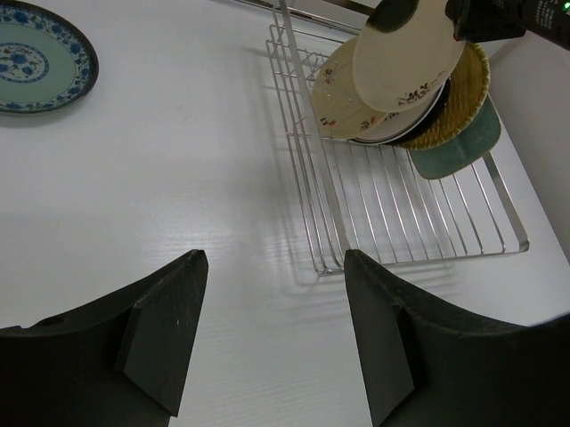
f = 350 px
Camera distance of the spot at (256, 52)?
roughly 21.1 inches
Quick one: depth of the spot at (440, 49)?
roughly 14.9 inches
Estimate the distance from the camera to the spot at (275, 98).
roughly 20.3 inches
what's the real distance the spot at (440, 49) to the spot at (115, 243)
roughly 15.7 inches
Now find how far the spot at (256, 52) is from the spot at (275, 98).
roughly 3.4 inches
what is distance of the spot at (115, 243) to the camera
roughly 13.4 inches
What is the direct line distance between the spot at (207, 170) and the spot at (193, 245)?
roughly 3.8 inches
Which one is less deep in the scene, the spot at (207, 170) or the spot at (480, 310)?
the spot at (207, 170)
